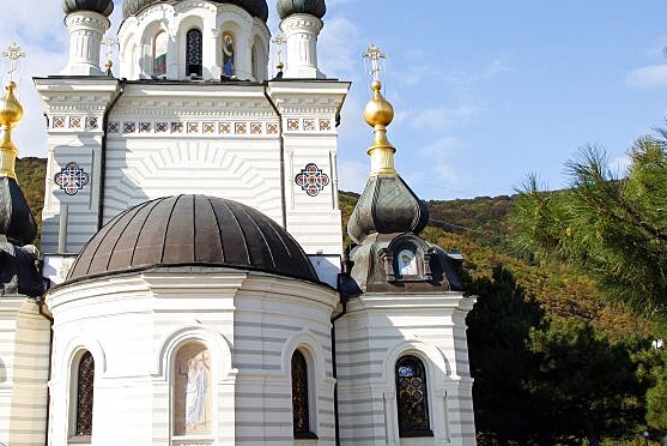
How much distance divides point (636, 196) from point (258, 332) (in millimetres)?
10455

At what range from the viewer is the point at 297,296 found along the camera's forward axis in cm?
1648

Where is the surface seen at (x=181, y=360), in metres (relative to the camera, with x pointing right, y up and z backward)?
(-2.72, -2.43, -15.23)

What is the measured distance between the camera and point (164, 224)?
16.4 m

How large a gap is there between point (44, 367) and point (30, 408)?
898mm

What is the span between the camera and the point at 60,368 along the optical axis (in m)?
16.2

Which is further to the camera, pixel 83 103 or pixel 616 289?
pixel 83 103

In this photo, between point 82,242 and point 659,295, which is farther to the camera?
point 82,242

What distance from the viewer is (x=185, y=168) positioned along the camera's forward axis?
2118 centimetres

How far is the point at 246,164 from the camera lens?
70.1 feet

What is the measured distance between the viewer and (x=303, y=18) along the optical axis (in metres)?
23.3

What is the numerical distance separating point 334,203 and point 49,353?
7.59 m

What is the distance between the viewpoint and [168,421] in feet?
48.2

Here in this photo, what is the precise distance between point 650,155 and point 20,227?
16.3 meters

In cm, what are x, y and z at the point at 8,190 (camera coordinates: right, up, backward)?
(-760, 76, -1946)

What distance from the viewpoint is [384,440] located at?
18.3m

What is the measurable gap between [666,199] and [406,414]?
44.9 feet

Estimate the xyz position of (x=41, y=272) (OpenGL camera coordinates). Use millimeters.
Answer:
(-6589, -1126, -18913)

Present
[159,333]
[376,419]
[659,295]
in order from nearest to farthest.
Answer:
[659,295]
[159,333]
[376,419]

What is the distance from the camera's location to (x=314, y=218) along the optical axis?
21.1 meters

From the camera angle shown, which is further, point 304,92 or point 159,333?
point 304,92

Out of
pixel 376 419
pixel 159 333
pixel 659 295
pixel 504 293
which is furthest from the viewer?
pixel 504 293

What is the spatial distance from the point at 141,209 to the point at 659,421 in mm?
12593
